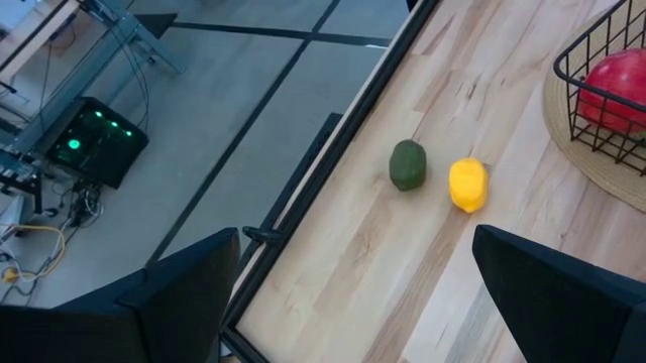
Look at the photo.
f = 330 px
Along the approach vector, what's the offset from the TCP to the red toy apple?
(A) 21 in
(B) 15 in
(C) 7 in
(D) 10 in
D
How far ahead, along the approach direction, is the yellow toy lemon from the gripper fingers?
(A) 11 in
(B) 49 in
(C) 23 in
A
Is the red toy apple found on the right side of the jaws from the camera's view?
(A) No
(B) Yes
B
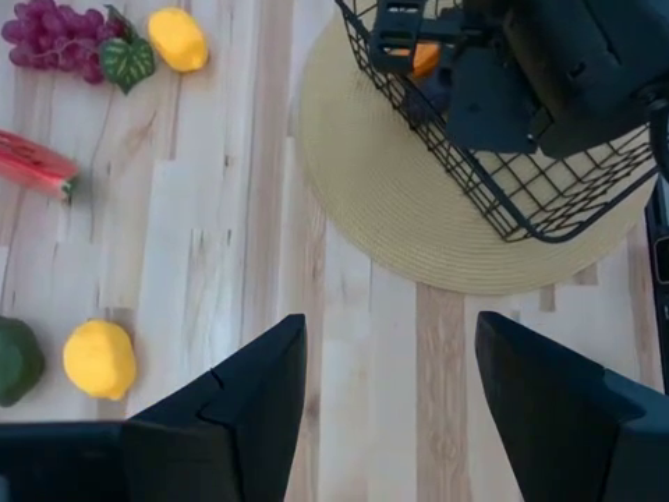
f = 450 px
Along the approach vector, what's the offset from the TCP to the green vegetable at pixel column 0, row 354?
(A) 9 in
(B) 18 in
A
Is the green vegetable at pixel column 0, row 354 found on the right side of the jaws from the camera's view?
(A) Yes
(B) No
B
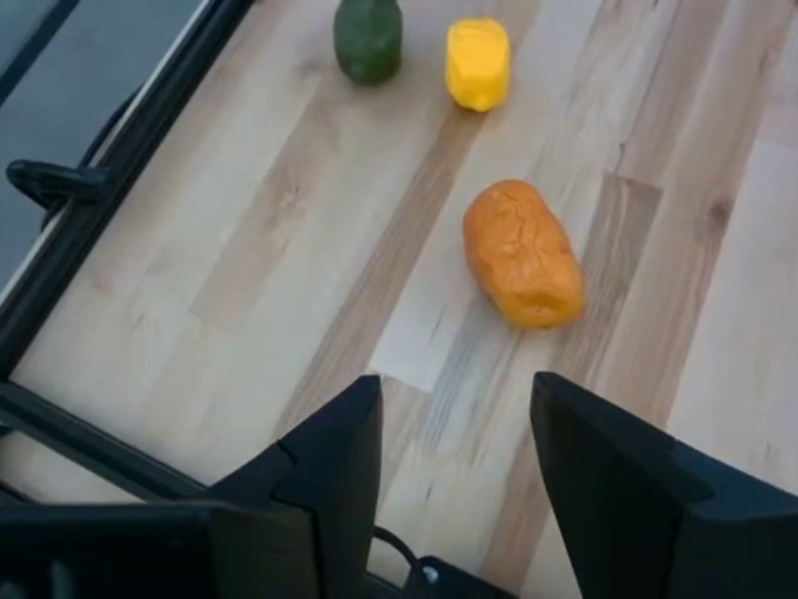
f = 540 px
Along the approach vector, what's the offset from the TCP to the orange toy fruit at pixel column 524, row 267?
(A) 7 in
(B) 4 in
A
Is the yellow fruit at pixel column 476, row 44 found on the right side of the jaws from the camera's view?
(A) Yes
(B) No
A
